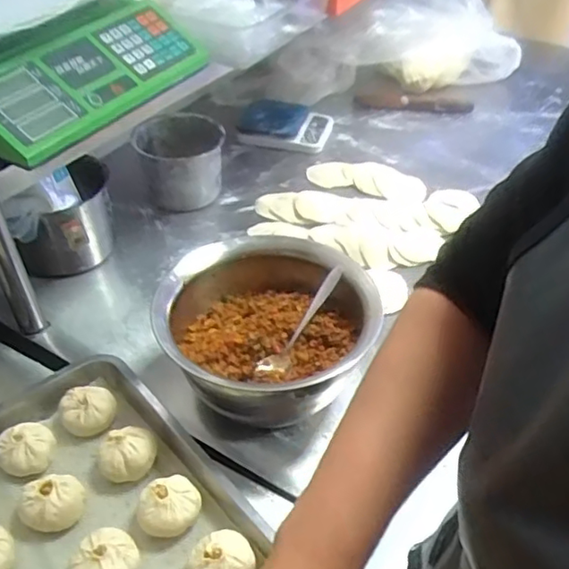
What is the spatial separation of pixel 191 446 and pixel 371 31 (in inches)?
39.45

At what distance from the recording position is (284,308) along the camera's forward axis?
78.5 cm

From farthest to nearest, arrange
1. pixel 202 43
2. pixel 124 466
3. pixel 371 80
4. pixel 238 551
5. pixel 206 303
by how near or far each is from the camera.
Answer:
pixel 371 80 > pixel 202 43 > pixel 206 303 > pixel 124 466 > pixel 238 551

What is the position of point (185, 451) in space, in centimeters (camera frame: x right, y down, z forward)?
(-11.6, 19.6, 69.5)

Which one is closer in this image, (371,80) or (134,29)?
(134,29)

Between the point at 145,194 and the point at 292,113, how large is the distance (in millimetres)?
419

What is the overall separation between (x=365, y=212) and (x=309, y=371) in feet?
1.45

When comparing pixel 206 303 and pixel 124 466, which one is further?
pixel 206 303

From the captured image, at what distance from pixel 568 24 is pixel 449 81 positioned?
577 mm

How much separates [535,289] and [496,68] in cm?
139.6

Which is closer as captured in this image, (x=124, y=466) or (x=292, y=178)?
(x=124, y=466)

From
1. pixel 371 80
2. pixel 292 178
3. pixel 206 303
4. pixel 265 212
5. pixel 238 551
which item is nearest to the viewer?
pixel 238 551

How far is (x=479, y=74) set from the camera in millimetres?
1515

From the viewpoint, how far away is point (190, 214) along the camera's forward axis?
1.11m

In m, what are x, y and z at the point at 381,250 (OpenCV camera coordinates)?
(0.155, -0.052, 0.997)

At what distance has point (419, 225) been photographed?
1047 millimetres

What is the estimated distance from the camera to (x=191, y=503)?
2.037 feet

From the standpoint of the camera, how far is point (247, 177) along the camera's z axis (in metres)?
1.22

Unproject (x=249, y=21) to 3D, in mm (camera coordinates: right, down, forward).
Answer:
(-51, -370, 925)

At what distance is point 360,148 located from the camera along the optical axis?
1.29m

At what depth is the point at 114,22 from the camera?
2.843 feet

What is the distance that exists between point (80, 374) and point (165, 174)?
413 millimetres

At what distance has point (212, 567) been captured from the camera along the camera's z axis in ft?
1.82
